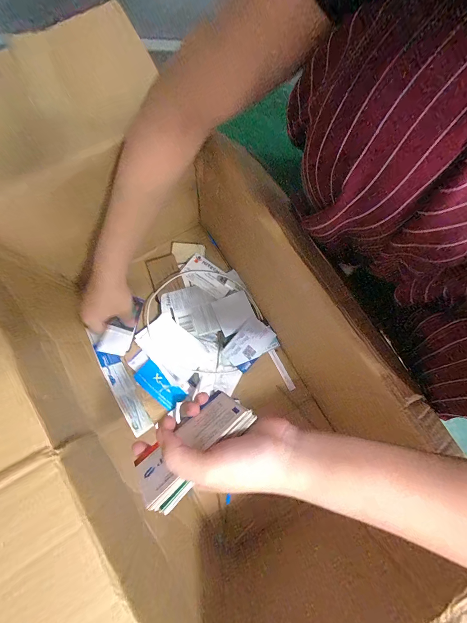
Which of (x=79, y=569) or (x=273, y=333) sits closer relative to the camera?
(x=79, y=569)

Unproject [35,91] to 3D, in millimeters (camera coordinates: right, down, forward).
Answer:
(-199, -221, 283)

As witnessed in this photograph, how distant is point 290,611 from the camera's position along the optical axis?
29.0cm

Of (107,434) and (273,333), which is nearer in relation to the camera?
(107,434)

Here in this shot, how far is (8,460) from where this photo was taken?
0.768 feet

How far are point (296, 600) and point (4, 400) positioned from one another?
355mm

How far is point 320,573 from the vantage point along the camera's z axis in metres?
0.312

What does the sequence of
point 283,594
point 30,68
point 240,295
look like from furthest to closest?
point 240,295, point 283,594, point 30,68

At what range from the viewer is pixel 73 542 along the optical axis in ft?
0.732

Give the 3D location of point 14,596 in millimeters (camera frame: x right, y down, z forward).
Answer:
(-164, 214, 211)

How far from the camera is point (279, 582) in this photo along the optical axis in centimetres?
32.4

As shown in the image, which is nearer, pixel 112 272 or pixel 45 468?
pixel 45 468

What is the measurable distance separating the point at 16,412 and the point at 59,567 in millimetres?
126

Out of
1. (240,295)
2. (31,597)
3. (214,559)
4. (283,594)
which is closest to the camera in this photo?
(31,597)

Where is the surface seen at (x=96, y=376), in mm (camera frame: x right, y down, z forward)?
(-203, 96, 417)

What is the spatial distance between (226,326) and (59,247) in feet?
0.890

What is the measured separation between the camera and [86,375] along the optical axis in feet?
1.311

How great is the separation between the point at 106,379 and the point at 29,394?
0.180m

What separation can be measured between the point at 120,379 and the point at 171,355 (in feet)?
0.290

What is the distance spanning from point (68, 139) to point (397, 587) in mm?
571

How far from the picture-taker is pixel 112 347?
0.417m

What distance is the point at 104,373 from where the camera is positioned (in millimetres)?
432

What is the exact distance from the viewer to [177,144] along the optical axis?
10.93 inches
